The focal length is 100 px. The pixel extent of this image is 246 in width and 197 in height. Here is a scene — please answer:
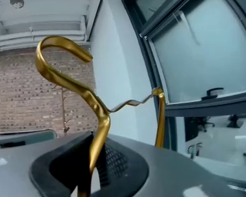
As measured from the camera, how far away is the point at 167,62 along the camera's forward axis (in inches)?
33.76

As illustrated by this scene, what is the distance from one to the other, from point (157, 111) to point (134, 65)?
1.568ft

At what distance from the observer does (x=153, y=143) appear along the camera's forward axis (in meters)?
0.919

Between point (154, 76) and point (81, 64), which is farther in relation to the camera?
point (81, 64)

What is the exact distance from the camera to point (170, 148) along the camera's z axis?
976mm

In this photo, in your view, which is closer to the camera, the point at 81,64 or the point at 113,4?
the point at 113,4

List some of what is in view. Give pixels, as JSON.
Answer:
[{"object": "hanger", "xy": [102, 124]}]

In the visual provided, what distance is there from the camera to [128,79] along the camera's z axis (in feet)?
2.840

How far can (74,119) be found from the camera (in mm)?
1542

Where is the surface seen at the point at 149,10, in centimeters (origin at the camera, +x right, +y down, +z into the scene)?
(37.5, -96.8, 88.9)

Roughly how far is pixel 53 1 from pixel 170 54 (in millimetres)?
1785

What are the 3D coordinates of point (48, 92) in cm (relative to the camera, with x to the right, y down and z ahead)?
(-124.9, -8.2, 134.6)

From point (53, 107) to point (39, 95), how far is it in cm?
34.0

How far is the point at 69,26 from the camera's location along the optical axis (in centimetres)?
141.5

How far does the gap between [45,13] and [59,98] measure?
61.29 inches

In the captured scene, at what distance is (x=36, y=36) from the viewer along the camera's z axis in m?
1.019

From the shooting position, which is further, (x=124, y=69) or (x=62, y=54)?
(x=62, y=54)

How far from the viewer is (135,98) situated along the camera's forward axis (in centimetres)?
86.1
